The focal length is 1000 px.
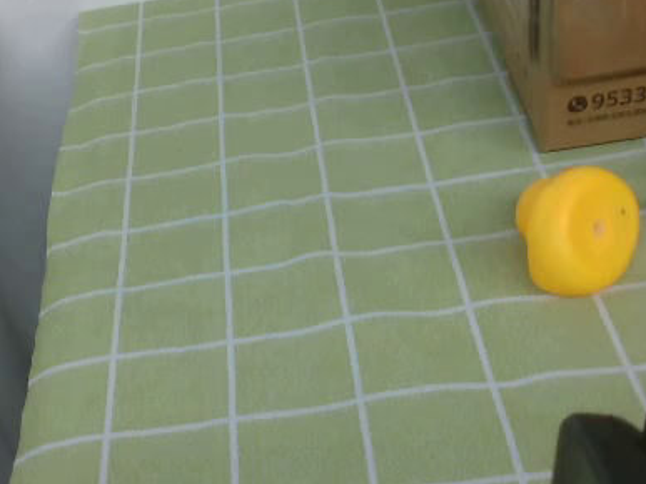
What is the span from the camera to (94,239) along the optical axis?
0.452 metres

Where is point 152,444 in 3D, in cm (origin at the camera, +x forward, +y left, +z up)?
(36.3, 6.2, -7.4)

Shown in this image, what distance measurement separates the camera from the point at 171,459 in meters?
0.358

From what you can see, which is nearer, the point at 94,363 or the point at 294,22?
the point at 94,363

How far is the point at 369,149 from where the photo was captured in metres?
0.479

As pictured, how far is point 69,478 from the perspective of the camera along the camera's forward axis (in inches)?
14.00

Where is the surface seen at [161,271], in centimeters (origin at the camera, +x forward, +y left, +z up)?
(43.1, 7.0, -1.3)

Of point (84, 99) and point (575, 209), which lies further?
point (84, 99)

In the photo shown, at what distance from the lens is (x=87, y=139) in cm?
51.1

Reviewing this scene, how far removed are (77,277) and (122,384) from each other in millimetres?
69

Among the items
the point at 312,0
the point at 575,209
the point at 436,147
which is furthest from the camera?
the point at 312,0

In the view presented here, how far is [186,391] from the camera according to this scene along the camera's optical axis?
1.249 feet

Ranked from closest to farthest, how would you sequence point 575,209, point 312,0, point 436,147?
point 575,209 → point 436,147 → point 312,0

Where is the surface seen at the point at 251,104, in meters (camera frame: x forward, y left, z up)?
(0.518, 0.037, 0.071)

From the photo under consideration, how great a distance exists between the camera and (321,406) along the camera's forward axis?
0.370 meters

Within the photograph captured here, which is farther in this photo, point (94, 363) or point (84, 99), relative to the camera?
point (84, 99)

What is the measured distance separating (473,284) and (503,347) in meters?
0.034

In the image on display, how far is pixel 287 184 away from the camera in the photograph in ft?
1.531

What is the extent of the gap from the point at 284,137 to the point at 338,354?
144 millimetres

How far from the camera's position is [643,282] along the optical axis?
0.401 m

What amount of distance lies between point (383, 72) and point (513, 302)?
17.3 cm

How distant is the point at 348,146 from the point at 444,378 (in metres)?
0.148

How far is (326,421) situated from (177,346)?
0.071m
